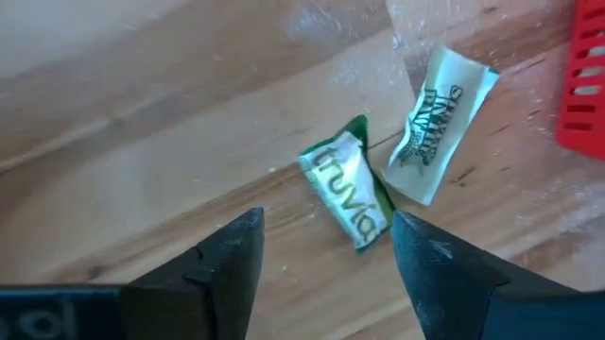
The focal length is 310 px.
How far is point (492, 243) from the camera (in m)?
0.147
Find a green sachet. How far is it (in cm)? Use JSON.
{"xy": [335, 165], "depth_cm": 12.0}
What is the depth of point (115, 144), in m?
0.114
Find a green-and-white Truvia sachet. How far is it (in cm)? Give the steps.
Pixel: (460, 80)
Edges: (402, 193), (469, 59)
Span in pixels = √((469 - 402)² + (193 - 59)²) = 150 px
Real span ≈ 6.1 cm
Distance = focal length · real span / span in pixels = 310 · 6.1 / 150 = 12.6 cm
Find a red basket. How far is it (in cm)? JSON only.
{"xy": [580, 127], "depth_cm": 12.3}
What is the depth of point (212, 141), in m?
0.119
